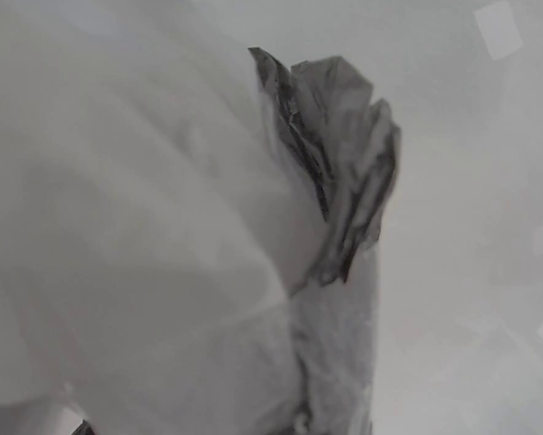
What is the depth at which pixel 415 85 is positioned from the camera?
0.482ft

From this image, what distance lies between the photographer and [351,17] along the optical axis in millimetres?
137

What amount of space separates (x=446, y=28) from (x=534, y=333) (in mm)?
251

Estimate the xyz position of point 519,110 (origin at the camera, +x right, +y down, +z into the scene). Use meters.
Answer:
(0.144, -0.061, 0.149)

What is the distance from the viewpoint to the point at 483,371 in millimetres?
230

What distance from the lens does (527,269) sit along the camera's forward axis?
0.617 ft

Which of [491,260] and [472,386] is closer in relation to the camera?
[491,260]

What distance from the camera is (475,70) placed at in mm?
143

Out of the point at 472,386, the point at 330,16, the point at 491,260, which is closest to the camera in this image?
the point at 330,16

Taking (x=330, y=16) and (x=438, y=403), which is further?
(x=438, y=403)

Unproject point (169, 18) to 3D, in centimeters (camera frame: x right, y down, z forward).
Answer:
(-3.3, -6.3, 8.9)

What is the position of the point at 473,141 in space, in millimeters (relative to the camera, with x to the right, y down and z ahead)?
(114, -42, 158)

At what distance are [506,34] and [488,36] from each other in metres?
0.012

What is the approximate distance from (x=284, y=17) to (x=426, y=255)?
0.156 meters

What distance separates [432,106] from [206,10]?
4.95 inches

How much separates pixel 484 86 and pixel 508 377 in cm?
26.0

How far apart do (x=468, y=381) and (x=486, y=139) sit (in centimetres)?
21.1

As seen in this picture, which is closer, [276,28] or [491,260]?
[276,28]

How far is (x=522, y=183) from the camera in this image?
16.6cm

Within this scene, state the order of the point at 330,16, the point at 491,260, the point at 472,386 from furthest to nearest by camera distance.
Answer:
the point at 472,386, the point at 491,260, the point at 330,16

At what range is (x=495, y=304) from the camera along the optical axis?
19.9 centimetres

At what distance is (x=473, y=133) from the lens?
15.6 cm

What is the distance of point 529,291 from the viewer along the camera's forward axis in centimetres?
19.6
